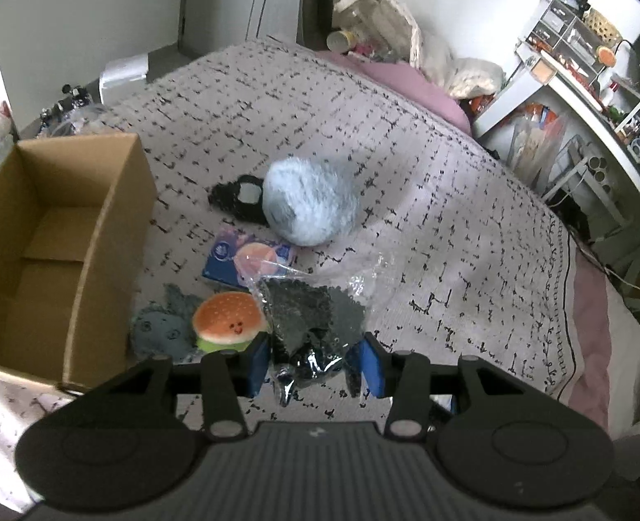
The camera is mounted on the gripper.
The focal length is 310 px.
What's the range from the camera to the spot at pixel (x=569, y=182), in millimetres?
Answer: 766 mm
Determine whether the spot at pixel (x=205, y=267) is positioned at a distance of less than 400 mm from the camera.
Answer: yes
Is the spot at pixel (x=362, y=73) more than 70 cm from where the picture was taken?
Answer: no
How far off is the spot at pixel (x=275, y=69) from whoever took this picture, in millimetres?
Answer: 410 mm
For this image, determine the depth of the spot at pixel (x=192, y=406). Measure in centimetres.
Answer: 18.9 cm
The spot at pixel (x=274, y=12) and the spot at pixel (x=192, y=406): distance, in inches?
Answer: 48.0 in
